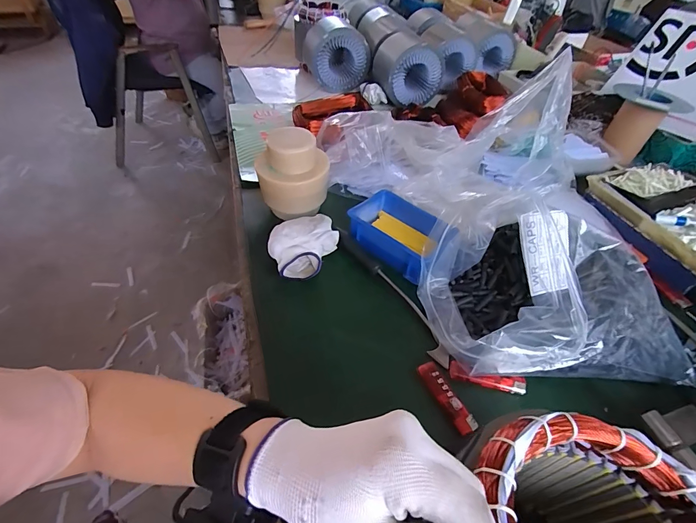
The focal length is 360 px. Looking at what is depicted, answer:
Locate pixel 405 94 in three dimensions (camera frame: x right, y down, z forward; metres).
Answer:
(0.157, -0.456, 0.983)

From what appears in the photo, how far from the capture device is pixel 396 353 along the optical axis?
0.453 metres

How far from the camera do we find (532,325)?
16.17 inches

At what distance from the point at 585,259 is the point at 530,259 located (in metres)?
0.084

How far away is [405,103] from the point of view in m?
0.995

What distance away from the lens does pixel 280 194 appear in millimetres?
541

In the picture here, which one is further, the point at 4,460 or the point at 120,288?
the point at 120,288

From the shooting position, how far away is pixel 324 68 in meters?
1.003

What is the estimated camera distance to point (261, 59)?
1.240 meters

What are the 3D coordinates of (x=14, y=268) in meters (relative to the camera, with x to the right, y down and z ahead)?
(-1.466, 0.031, 1.577)

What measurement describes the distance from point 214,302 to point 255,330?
2.576ft

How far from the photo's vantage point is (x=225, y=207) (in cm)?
199.6

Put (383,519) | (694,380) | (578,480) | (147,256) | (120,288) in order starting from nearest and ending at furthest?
(383,519)
(578,480)
(694,380)
(120,288)
(147,256)

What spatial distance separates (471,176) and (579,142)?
35.6 cm

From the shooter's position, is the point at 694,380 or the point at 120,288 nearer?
the point at 694,380

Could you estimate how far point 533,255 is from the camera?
0.433 meters

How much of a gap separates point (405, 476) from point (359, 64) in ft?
3.543

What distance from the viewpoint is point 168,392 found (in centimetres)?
27.8

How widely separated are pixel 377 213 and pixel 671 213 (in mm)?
495

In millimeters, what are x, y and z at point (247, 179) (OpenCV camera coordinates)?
(-190, -155, 677)

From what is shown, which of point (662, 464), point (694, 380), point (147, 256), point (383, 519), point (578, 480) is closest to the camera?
point (383, 519)

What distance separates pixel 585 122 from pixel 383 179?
0.591 meters

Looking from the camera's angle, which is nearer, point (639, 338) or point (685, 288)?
point (639, 338)
